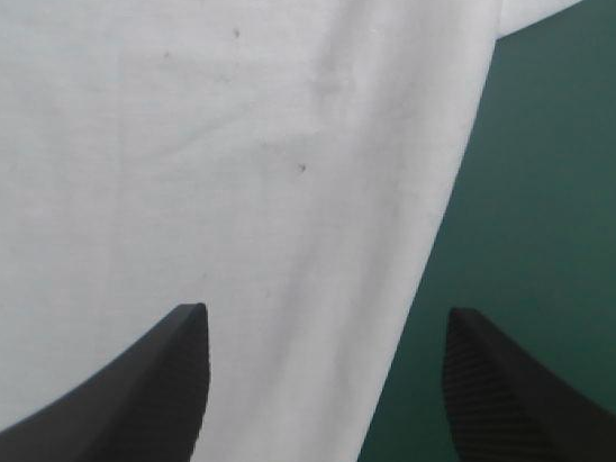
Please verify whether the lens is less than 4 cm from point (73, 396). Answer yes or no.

No.

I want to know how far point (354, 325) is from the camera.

21.6 cm.

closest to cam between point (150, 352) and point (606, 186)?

Point (150, 352).

